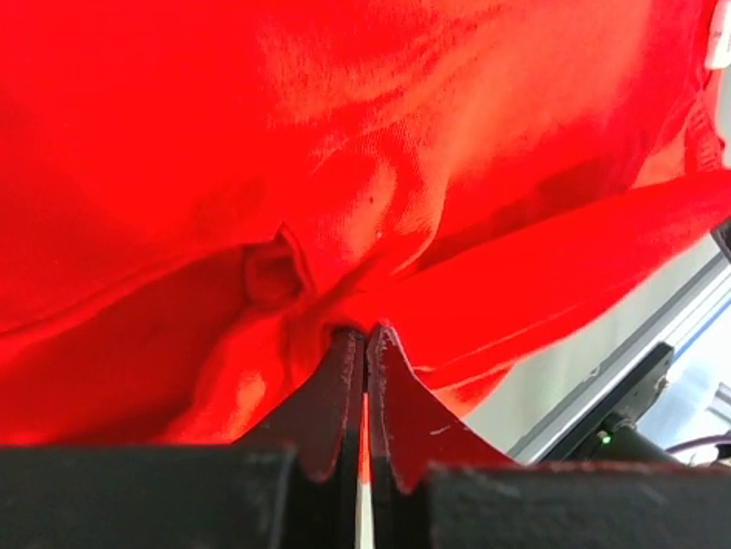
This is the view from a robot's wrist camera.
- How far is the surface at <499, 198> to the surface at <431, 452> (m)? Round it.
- approximately 0.13 metres
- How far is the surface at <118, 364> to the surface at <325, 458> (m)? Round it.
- approximately 0.08 metres
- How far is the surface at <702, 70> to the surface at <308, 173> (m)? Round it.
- approximately 0.19 metres
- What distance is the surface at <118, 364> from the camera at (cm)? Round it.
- approximately 13 centimetres
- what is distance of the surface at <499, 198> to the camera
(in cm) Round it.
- approximately 19 centimetres
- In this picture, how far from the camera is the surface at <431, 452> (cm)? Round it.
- approximately 8 centimetres
